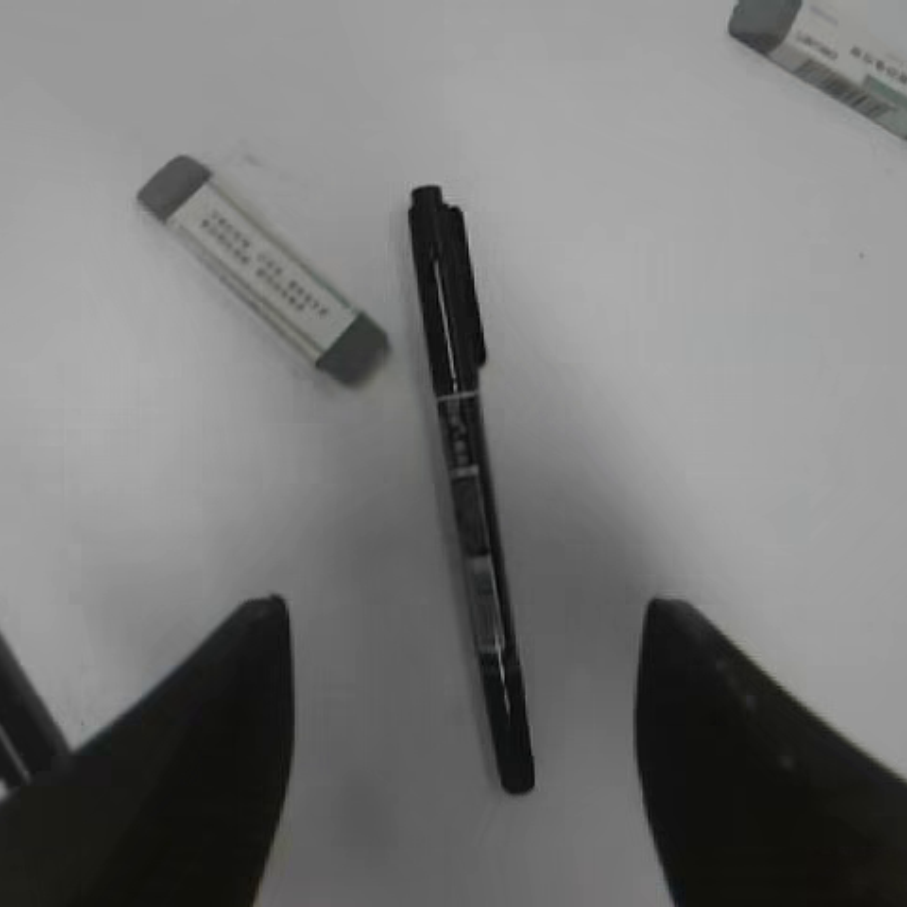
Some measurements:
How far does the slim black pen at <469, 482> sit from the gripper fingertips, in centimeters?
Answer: The fingertips are 9.3 cm from the slim black pen at <469, 482>.
